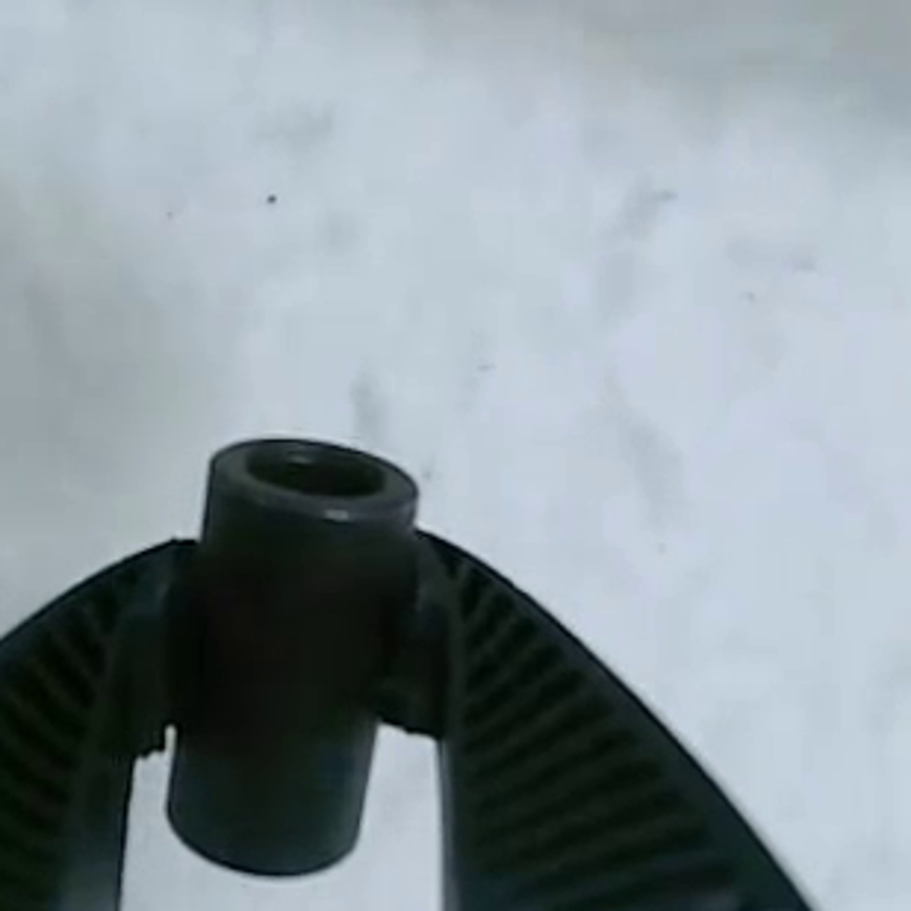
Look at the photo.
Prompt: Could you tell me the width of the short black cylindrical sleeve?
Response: 0.019 m.

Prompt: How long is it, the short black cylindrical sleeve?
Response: 0.040 m.

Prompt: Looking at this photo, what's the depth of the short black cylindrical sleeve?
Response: 0.118 m.

